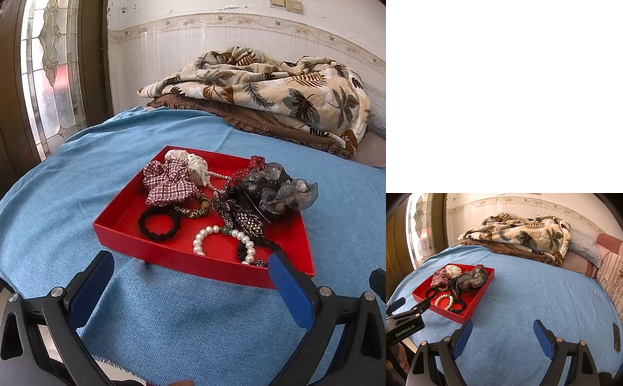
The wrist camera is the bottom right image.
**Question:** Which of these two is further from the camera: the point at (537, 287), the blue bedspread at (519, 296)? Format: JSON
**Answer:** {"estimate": "point at (537, 287)"}

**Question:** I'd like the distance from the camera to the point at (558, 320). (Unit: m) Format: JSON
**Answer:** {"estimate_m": 0.221}

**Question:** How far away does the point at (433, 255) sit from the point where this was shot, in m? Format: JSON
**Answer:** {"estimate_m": 0.809}

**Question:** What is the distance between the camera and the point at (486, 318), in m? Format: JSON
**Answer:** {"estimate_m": 0.217}

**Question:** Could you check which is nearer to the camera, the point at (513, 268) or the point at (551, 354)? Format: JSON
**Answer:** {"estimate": "point at (551, 354)"}

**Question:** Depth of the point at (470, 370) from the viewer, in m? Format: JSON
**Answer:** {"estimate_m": 0.123}

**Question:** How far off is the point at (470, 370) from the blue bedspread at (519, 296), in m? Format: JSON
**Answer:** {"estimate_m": 0.243}

